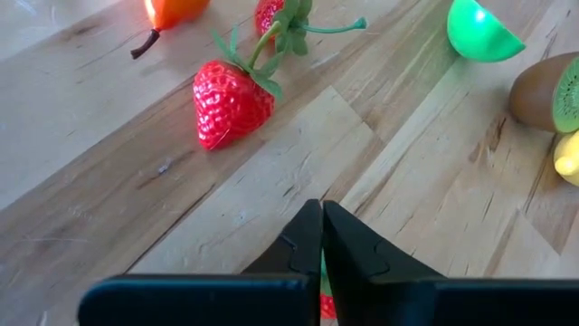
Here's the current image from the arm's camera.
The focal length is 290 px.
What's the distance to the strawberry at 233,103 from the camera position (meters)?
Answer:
0.106m.
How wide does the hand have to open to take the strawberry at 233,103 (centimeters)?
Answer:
2.9cm or so.
